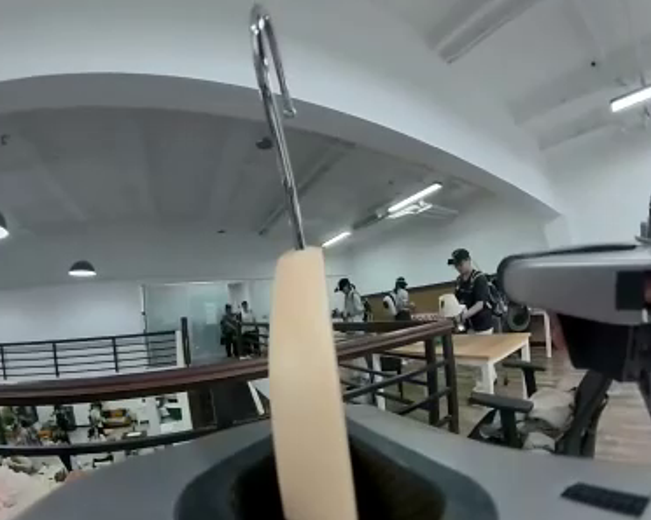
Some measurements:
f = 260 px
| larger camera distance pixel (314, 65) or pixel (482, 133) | pixel (482, 133) |
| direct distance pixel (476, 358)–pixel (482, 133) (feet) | 7 |
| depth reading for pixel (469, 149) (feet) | 7 |
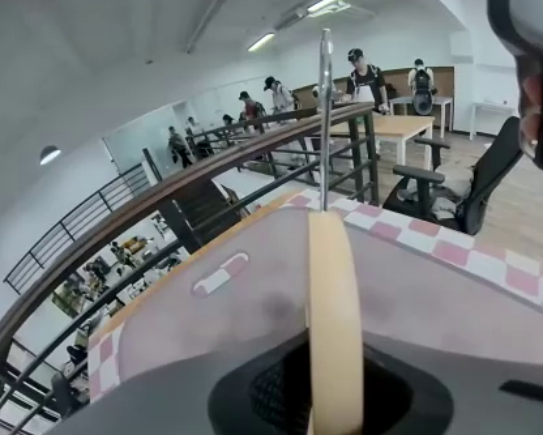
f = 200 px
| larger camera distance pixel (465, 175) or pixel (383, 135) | pixel (383, 135) |
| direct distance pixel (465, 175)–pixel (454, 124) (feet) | 13 |
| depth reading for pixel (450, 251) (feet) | 1 |
